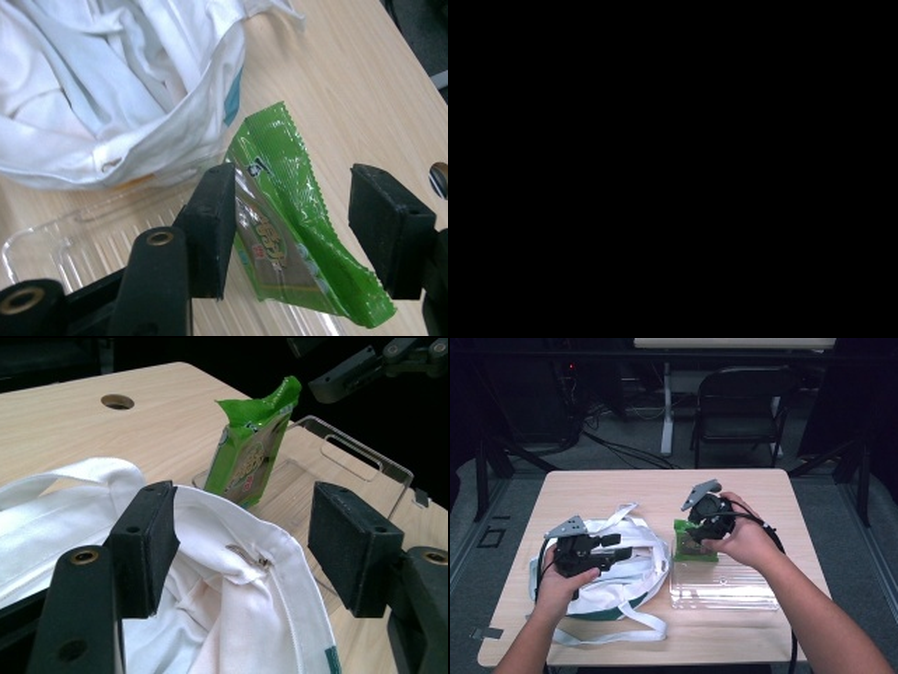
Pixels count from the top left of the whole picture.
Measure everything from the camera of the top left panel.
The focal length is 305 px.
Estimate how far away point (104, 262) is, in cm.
23.9
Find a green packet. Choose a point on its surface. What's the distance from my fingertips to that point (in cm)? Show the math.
Where the fingertips would meet: at (290, 191), depth ≈ 11.2 cm
Green packet: at (286, 210), depth ≈ 15.1 cm
Forward = object depth - fingertip depth = 15.1 - 11.2 = 3.9 cm
Right of the fingertips ≈ 0.1 cm
Down from the fingertips ≈ 1.2 cm
Total distance = sqrt(forward^2 + right^2 + down^2) = sqrt(3.9^2 + 0.1^2 + 1.2^2) = 4.1 cm
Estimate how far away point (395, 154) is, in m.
0.36
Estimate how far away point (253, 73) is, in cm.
33.2
